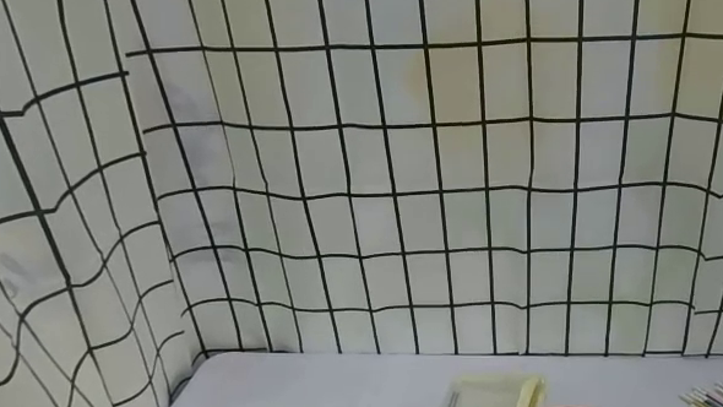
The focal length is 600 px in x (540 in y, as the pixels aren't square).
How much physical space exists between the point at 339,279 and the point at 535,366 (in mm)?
277

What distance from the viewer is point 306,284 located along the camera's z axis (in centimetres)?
76.0

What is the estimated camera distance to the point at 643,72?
0.58 metres

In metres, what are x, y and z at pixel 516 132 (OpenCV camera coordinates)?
(0.164, -0.085, 0.633)

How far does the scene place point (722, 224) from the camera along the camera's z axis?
0.60 metres

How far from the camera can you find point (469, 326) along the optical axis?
739 mm

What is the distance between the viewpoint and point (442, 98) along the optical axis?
62.4cm

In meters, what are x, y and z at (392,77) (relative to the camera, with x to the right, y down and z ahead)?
(0.033, -0.137, 0.624)

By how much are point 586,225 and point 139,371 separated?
51.8 cm

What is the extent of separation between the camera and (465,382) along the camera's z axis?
0.70 metres

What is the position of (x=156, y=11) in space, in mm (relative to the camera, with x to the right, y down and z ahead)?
(-195, -206, 682)

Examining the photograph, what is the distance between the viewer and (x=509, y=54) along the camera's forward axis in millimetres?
599

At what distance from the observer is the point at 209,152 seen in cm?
74.4

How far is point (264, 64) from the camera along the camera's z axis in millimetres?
661

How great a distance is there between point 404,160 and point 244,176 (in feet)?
0.63
